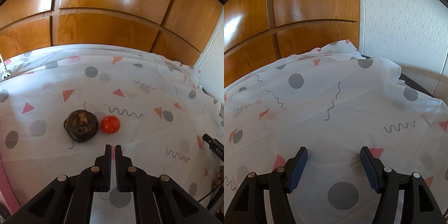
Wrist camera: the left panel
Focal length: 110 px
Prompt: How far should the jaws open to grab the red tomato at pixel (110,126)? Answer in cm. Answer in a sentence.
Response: The real width of the red tomato at pixel (110,126) is roughly 2.8 cm.

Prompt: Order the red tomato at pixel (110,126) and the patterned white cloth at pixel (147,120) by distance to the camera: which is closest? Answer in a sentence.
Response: Between the red tomato at pixel (110,126) and the patterned white cloth at pixel (147,120), the one more in the foreground is the red tomato.

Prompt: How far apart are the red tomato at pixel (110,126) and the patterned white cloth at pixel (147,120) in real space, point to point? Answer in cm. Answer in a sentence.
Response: Going straight from the red tomato at pixel (110,126) to the patterned white cloth at pixel (147,120) covers 8.3 cm.

